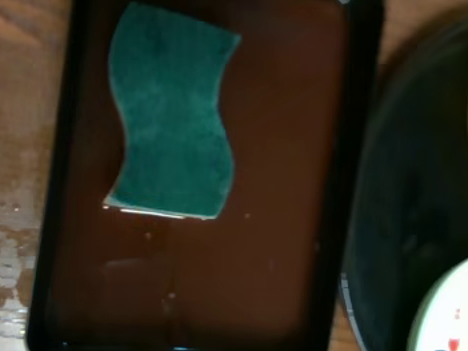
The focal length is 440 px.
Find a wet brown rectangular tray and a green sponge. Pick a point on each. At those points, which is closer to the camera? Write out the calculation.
Wet brown rectangular tray: at (191, 296), depth ≈ 29.0 cm
Green sponge: at (171, 51), depth ≈ 24.8 cm
Depths: 24.8 < 29.0
Closer: green sponge
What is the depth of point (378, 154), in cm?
32.8
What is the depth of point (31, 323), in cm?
24.7
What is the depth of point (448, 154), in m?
0.35
